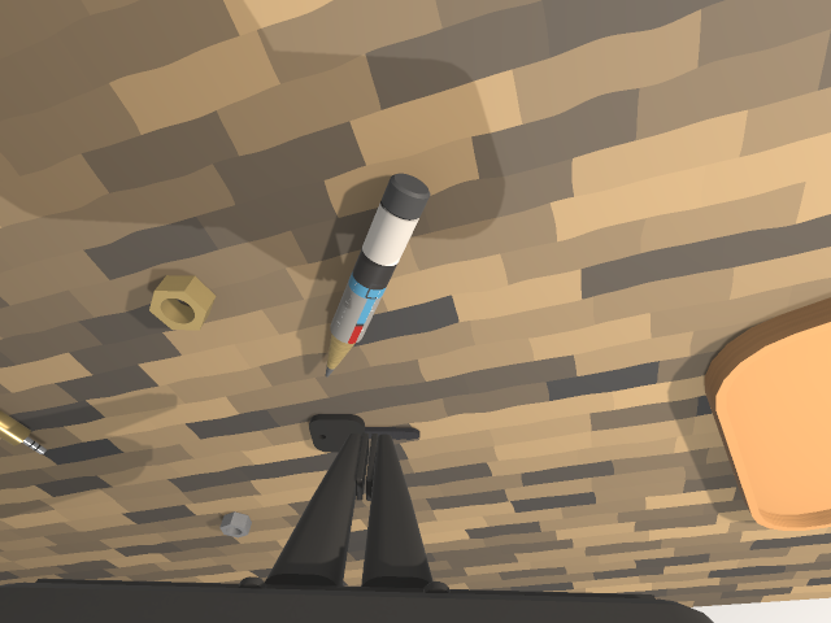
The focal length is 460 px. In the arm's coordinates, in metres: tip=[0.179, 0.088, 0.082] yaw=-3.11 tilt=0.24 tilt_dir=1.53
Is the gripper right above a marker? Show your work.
Marker: pixel (377, 262)
Spot straight below the gripper: (386, 309)
Error right in the picture ≈ -0.002 m
Error up in the picture ≈ 0.031 m
Picture right, in the arm's axes = (cos(yaw), sin(yaw)) = (cos(-3.11), sin(-3.11)) = (-1.000, -0.032)
Picture up, in the arm's axes = (-sin(yaw), cos(yaw)) = (0.032, -1.000)
Move = error right × picture right + error up × picture up = -0.002 × (-1.000, -0.032) + 0.031 × (0.032, -1.000) = (0.003, -0.031) m
Target = tip + move = (0.179, 0.088) + (0.003, -0.031) = (0.182, 0.057) m
Length of the move = √(0.003² + (-0.031)²) = 0.031 m
Lined up (within 0.02 m)? 0.031 ≥ 0.02, so no
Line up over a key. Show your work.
Key: pixel (342, 425)
Spot straight below the gripper: (386, 309)
Error right in the picture ≈ -0.022 m
Error up in the picture ≈ -0.072 m
Picture right, in the arm's axes = (cos(yaw), sin(yaw)) = (cos(-3.11), sin(-3.11)) = (-1.000, -0.032)
Picture up, in the arm's axes = (-sin(yaw), cos(yaw)) = (0.032, -1.000)
Move = error right × picture right + error up × picture up = -0.022 × (-1.000, -0.032) + (-0.072) × (0.032, -1.000) = (0.020, 0.073) m
Target = tip + move = (0.179, 0.088) + (0.020, 0.073) = (0.199, 0.161) m
Length of the move = √(0.020² + 0.073²) = 0.076 m
Already lined up (within 0.02 m)? 0.076 ≥ 0.02, so no
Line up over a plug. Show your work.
Plug: pixel (17, 434)
Spot straight below the gripper: (386, 309)
Error right in the picture ≈ -0.190 m
Error up in the picture ≈ -0.089 m
Picture right, in the arm's axes = (cos(yaw), sin(yaw)) = (cos(-3.11), sin(-3.11)) = (-1.000, -0.032)
Picture up, in the arm's axes = (-sin(yaw), cos(yaw)) = (0.032, -1.000)
Move = error right × picture right + error up × picture up = -0.190 × (-1.000, -0.032) + (-0.089) × (0.032, -1.000) = (0.187, 0.095) m
Target = tip + move = (0.179, 0.088) + (0.187, 0.095) = (0.366, 0.183) m
Length of the move = √(0.187² + 0.095²) = 0.210 m
Already lined up (within 0.02 m)? 0.210 ≥ 0.02, so no
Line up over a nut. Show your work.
Nut: pixel (177, 309)
Spot straight below the gripper: (386, 309)
Error right in the picture ≈ -0.083 m
Error up in the picture ≈ -0.002 m
Picture right, in the arm's axes = (cos(yaw), sin(yaw)) = (cos(-3.11), sin(-3.11)) = (-1.000, -0.032)
Picture up, in the arm's axes = (-sin(yaw), cos(yaw)) = (0.032, -1.000)
Move = error right × picture right + error up × picture up = -0.083 × (-1.000, -0.032) + (-0.002) × (0.032, -1.000) = (0.083, 0.005) m
Target = tip + move = (0.179, 0.088) + (0.083, 0.005) = (0.262, 0.093) m
Length of the move = √(0.083² + 0.005²) = 0.083 m
Already lined up (within 0.02 m)? 0.083 ≥ 0.02, so no
